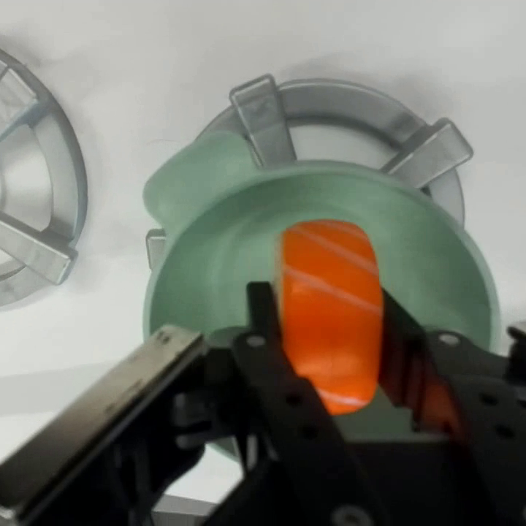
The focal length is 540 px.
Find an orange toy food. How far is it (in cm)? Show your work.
Location: (329, 275)
Endpoints: (281, 318), (382, 315)
Size in the image = sqrt((382 - 281)**2 + (318 - 315)**2) = 101 px
True size ~ 2.8 cm
Distance = focal length * true size / size in the image = 540 * 2.8 / 101 = 15.0 cm
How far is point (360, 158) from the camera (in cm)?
22.1
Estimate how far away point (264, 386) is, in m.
0.099
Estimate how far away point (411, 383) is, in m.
0.130
